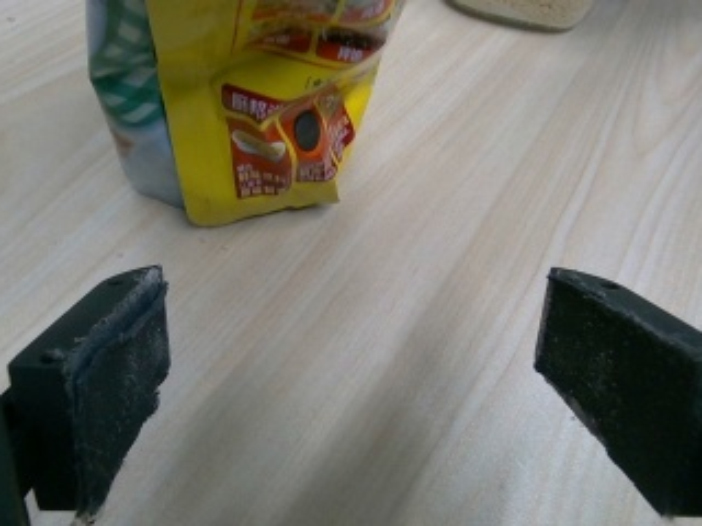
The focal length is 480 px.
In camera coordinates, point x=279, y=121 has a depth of 11.6 centimetres.
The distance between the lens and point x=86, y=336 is 6.4 centimetres.
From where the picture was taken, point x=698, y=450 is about 6.8 centimetres away.
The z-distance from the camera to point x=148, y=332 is 8.1 centimetres.
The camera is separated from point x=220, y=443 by 11.4 centimetres.
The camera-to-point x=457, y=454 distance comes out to 12.3 centimetres.
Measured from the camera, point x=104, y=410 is 6.6 centimetres away.
